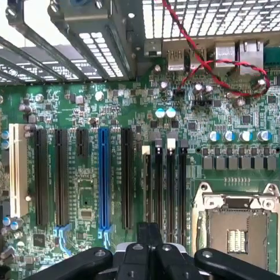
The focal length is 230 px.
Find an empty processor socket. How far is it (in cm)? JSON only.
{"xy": [237, 232], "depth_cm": 19.9}
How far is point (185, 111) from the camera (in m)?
0.204
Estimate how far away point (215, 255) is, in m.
0.090
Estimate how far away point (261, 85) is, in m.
0.186
